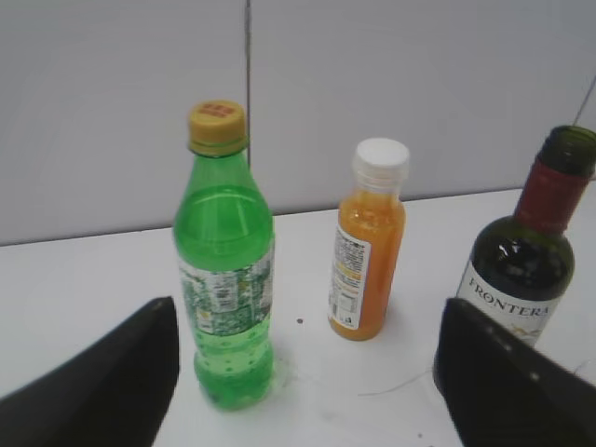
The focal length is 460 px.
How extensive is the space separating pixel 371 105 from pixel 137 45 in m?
0.242

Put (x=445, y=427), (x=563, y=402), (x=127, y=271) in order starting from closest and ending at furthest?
(x=563, y=402) → (x=445, y=427) → (x=127, y=271)

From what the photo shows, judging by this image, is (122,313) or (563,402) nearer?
(563,402)

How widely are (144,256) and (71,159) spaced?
0.407 feet

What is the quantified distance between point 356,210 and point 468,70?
0.285 meters

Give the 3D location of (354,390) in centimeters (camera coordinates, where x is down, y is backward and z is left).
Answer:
(13.2, -33.6, -3.9)

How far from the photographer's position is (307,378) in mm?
343

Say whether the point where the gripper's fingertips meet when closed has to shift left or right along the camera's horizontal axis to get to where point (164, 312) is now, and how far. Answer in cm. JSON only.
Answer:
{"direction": "left", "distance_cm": 3.5}

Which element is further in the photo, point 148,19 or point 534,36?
point 534,36

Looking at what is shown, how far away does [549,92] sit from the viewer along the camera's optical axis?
0.542 m

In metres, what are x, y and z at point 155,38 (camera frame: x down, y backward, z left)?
(-0.151, -0.404, 0.128)

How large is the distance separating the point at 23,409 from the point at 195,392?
11.07 inches

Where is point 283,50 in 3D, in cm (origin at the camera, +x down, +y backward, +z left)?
(-15.3, -43.8, 1.7)

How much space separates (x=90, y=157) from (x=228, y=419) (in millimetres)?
296

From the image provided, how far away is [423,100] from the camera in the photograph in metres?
0.514

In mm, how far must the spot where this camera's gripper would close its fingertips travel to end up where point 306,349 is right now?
257

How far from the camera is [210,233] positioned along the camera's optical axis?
242mm

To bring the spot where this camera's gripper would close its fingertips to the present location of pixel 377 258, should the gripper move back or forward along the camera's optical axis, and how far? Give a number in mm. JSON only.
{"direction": "forward", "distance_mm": 203}

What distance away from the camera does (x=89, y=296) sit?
402 millimetres

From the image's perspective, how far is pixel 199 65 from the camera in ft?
1.400

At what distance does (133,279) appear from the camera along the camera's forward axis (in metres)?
0.422

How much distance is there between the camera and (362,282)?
33.9 cm

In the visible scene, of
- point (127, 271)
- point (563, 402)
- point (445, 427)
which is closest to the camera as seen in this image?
point (563, 402)

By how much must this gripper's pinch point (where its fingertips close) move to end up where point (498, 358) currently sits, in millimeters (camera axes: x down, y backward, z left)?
(-4, 33, -35)

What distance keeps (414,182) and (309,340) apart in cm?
28.5

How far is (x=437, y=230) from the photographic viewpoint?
20.64 inches

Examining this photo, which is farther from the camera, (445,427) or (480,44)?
(480,44)
